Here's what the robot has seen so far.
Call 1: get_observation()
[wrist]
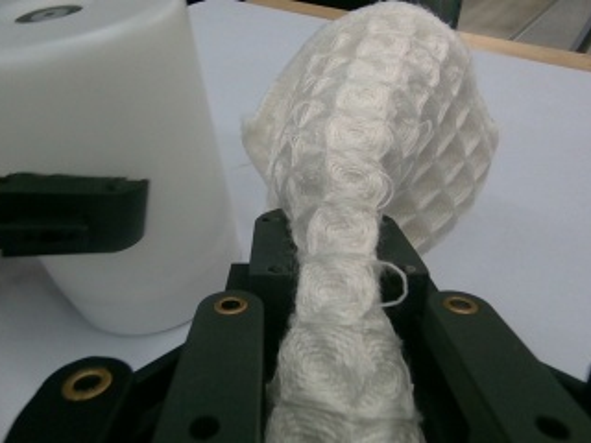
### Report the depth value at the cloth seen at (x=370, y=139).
88 mm.

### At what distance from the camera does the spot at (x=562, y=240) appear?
201 mm.

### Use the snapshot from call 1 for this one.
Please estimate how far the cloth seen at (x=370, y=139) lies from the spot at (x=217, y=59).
351 mm.

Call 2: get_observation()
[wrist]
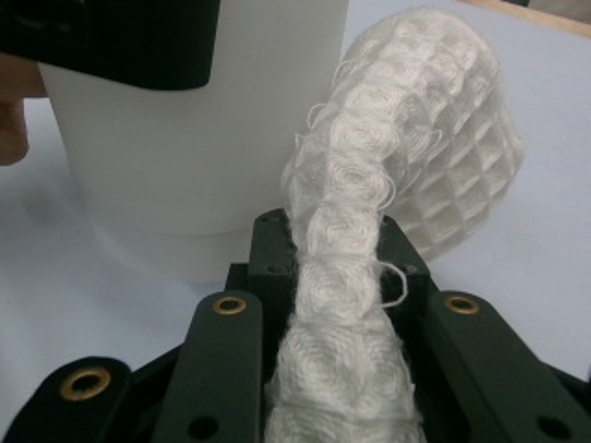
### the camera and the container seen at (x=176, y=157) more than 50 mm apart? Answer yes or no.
Yes.

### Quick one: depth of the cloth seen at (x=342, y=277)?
73 mm.

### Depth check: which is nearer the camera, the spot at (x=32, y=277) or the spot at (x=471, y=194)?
The spot at (x=471, y=194).

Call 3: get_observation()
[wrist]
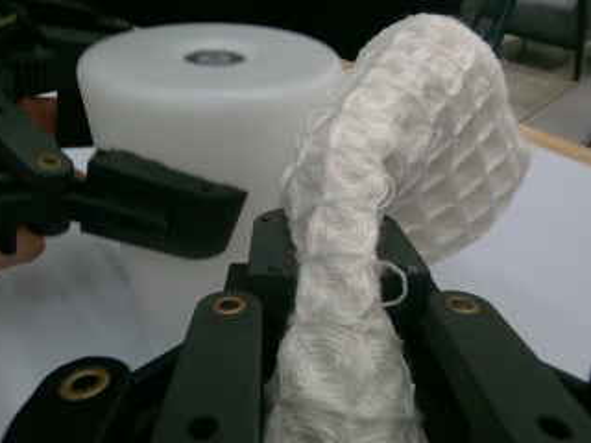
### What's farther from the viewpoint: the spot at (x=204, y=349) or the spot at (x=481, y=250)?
The spot at (x=481, y=250).

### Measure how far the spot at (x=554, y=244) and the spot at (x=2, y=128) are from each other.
314 mm.

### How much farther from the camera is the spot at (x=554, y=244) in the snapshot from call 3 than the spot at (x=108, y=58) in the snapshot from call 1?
164 mm.

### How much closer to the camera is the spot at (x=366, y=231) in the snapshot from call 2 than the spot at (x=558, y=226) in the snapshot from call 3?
216 mm.

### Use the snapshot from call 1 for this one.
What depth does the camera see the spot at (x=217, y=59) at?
395 mm.

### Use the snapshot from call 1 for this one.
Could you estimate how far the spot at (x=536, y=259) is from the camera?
193 mm.

